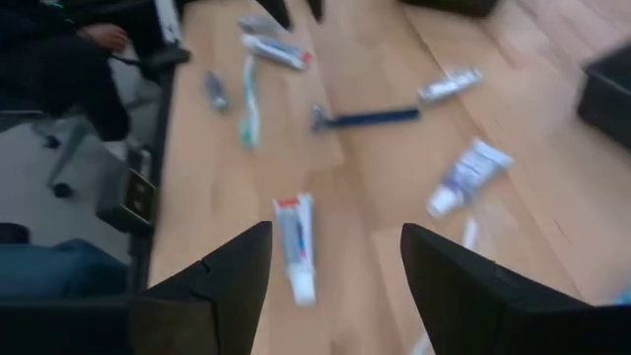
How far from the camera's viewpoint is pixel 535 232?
255 millimetres

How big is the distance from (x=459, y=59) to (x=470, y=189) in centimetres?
19.2

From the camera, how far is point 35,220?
4.475 feet

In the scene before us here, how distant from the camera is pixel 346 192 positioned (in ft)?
0.990

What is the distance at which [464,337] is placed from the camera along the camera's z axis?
6.8 cm

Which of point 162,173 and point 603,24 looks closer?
point 162,173

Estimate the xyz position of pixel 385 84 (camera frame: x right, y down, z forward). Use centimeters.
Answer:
(8.6, -11.1, 37.4)

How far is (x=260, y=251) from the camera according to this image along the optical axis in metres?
0.089

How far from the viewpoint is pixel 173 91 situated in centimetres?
42.6

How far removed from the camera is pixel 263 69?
16.63 inches

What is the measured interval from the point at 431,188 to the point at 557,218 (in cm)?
10.0

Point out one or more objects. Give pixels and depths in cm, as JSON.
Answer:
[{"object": "white toothpaste tube", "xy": [294, 242], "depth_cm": 25.9}, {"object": "blue razor", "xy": [365, 118], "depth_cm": 34.6}, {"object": "green toothbrush", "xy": [248, 113], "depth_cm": 37.5}]

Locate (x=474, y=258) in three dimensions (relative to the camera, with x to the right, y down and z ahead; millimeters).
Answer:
(39, 19, 76)

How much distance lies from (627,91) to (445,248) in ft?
0.951

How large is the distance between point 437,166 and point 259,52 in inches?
10.88

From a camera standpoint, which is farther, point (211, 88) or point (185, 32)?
point (185, 32)

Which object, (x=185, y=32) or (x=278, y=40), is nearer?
(x=278, y=40)

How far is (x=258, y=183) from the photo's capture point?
12.67 inches
